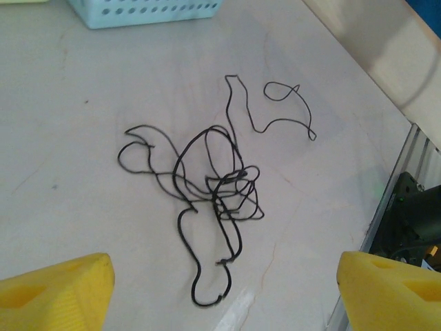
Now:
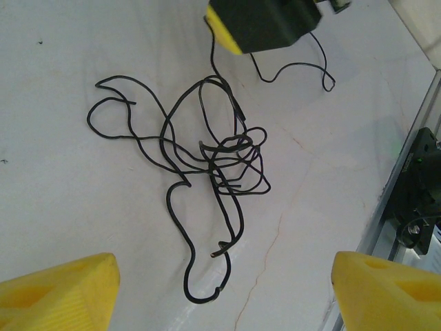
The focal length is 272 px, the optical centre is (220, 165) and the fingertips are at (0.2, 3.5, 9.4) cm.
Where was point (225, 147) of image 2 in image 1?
[226, 181]
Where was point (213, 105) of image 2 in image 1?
[216, 149]
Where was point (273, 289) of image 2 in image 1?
[270, 308]
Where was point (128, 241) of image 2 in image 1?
[146, 256]
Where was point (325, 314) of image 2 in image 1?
out of view
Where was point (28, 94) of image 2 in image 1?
[75, 139]
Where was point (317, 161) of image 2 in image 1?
[306, 198]
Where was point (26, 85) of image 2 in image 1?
[74, 131]
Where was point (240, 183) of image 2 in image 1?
[239, 211]
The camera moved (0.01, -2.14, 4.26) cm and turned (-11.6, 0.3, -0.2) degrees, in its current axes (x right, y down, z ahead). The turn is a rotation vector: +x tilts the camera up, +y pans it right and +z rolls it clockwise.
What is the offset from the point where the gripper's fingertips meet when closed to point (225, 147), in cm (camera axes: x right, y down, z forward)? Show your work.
Same point in image 1: (226, 181)
Lens distortion: small
Without the rotation = (226, 181) rotated by (11.6, -0.3, 0.2) degrees = (225, 126)
Shift in y = 126 - 147 = -21 px
Pixels from centre = 126 - 165 = -39 px
Depth = (focal length * move down - pixels from centre * move ahead) / shift = (272 * (-2.14) - (-39) * 4.26) / (-21) = (-582.08 - (-166.14)) / (-21) = -415.94 / (-21) = 19.8 cm
Right of the camera = (x - centre x) * depth / focal length = (225 - 220) * 19.8 / 272 = 0.4 cm
Down from the camera = (y - centre y) * depth / focal length = (147 - 165) * 19.8 / 272 = -1.3 cm
Offset = (right, down, depth) - fingertips = (0.4, -1.3, 19.8) - (0.2, 3.5, 9.4) = (0.2, -4.8, 10.4) cm
Between the fingers? no
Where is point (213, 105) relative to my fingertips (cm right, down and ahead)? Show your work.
Same point in image 1: (216, 149)
Lens distortion: small, but the shift is too small to rely on once the turn is undone
Depth by eye: about 22.9 cm
Right of the camera = (x - centre x) * depth / focal length = (213 - 220) * 22.9 / 272 = -0.6 cm
Down from the camera = (y - centre y) * depth / focal length = (105 - 165) * 22.9 / 272 = -5.1 cm
Offset = (right, down, depth) - fingertips = (-0.6, -5.1, 22.9) - (0.2, 3.5, 9.4) = (-0.8, -8.6, 13.5) cm
Between the fingers? no
